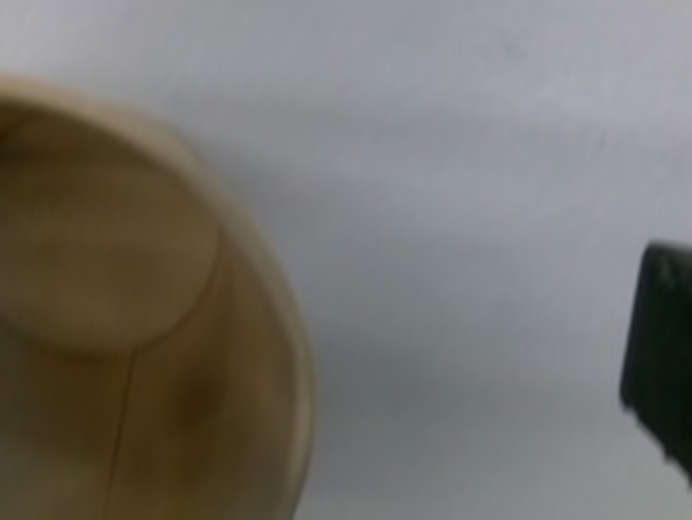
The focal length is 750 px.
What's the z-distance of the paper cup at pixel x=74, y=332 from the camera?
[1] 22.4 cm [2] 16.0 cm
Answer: [2]
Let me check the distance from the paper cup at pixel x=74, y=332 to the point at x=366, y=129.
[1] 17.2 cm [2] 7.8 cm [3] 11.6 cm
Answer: [2]
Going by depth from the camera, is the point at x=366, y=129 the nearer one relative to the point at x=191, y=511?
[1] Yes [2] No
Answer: [2]
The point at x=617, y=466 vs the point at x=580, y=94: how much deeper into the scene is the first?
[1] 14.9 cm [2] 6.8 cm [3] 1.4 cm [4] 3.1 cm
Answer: [4]
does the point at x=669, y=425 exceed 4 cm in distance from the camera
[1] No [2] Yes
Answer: [2]
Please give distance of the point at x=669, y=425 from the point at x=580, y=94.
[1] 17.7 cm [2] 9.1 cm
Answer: [2]
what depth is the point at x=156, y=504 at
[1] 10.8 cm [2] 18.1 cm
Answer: [1]
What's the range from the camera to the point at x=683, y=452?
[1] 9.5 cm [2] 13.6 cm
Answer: [1]
